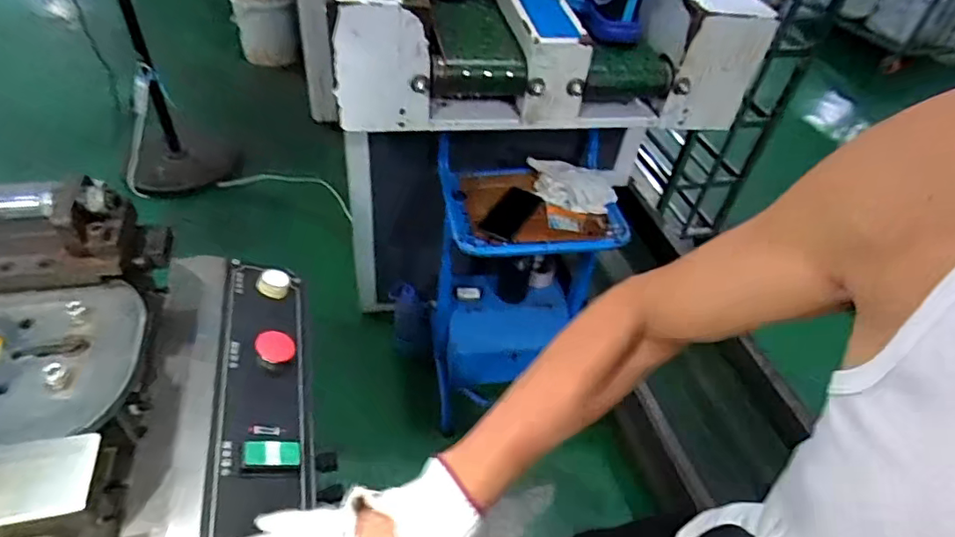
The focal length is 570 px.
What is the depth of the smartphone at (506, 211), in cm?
114.2
